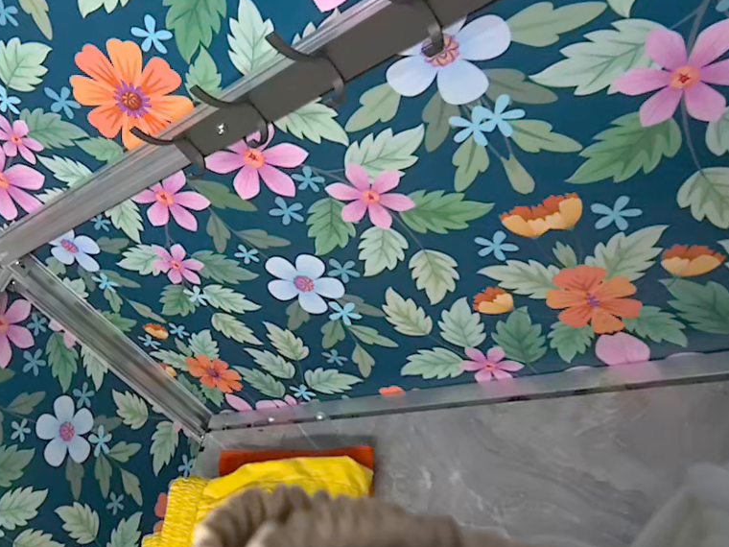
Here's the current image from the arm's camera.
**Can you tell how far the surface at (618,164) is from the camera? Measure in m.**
0.538 m

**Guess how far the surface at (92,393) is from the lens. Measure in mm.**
867 mm

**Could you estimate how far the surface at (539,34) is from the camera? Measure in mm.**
470 mm

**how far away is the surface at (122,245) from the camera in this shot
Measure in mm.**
720 mm

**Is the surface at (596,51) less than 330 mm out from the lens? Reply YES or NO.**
NO

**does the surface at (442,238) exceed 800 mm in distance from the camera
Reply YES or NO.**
NO

